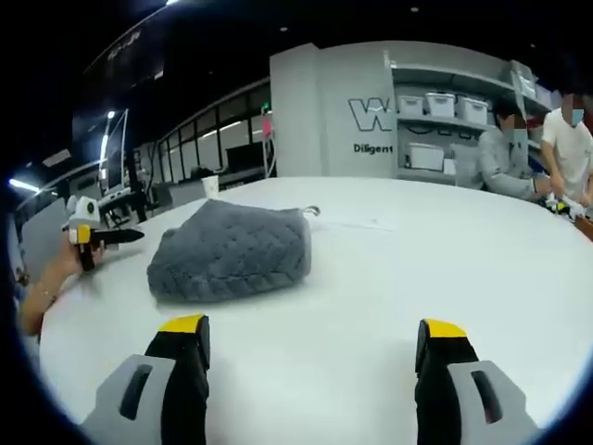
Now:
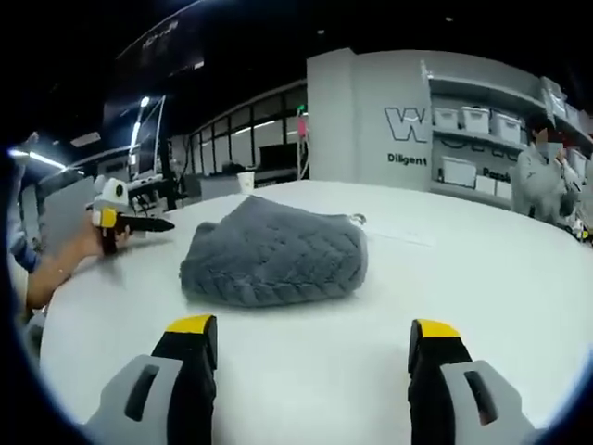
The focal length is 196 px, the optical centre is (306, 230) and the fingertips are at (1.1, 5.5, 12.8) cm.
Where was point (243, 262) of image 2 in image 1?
[199, 260]
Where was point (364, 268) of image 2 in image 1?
[308, 256]
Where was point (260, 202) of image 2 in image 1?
[217, 204]
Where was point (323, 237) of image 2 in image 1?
[269, 231]
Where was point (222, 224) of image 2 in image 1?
[182, 229]
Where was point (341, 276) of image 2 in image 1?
[286, 265]
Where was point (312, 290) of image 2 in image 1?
[260, 281]
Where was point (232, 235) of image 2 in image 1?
[190, 237]
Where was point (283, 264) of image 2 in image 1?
[234, 259]
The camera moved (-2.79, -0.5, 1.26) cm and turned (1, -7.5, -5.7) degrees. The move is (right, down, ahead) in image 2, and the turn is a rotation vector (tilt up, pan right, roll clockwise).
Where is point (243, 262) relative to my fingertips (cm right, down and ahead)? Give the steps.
Same point in image 1: (199, 260)
Lens distortion: too large to triangulate
Estimated depth ≈ 17.0 cm
Right of the camera ≈ -5.8 cm
Down from the camera ≈ 2.9 cm
From the fingertips = (right, down, depth) - fingertips = (-5.8, 2.9, 17.0) - (1.1, 5.5, 12.8) = (-6.9, -2.6, 4.2) cm
Would the fingertips close on that exact spot? no
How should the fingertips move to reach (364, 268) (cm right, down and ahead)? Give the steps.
Same point in image 1: (308, 256)
Lens distortion: too large to triangulate
Estimated depth ≈ 16.6 cm
Right of the camera ≈ 5.1 cm
Down from the camera ≈ 3.3 cm
From the fingertips = (right, down, depth) - fingertips = (5.1, 3.3, 16.6) - (1.1, 5.5, 12.8) = (4.0, -2.2, 3.8) cm
Would the fingertips close on that exact spot? no
